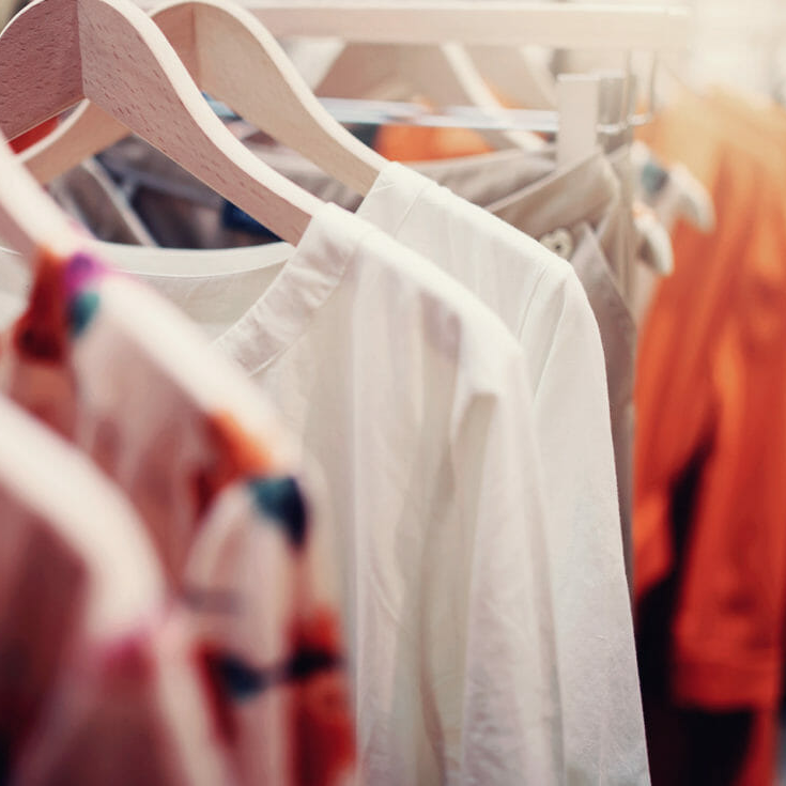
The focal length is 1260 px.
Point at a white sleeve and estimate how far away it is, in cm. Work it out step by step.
Pixel: (584, 543)
Edges: (558, 279), (609, 780)
Size in the image = √((609 - 558)² + (780 - 279)²) = 504 px
Actual size ≈ 30.4 cm
Distance = focal length × actual size / size in the image = 1260 × 30.4 / 504 = 76.0 cm
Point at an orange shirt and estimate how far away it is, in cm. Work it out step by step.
Pixel: (751, 419)
Edges: (745, 777), (751, 105)
Size in the image = √((751 - 745)² + (777 - 105)²) = 672 px
Actual size ≈ 69.8 cm
Distance = focal length × actual size / size in the image = 1260 × 69.8 / 672 = 130.9 cm
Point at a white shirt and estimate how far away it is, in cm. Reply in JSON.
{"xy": [375, 451], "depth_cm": 73.2}
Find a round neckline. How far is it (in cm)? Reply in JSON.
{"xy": [271, 306], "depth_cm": 75.2}
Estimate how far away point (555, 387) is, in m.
0.778
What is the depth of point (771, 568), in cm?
129.3
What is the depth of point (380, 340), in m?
0.718
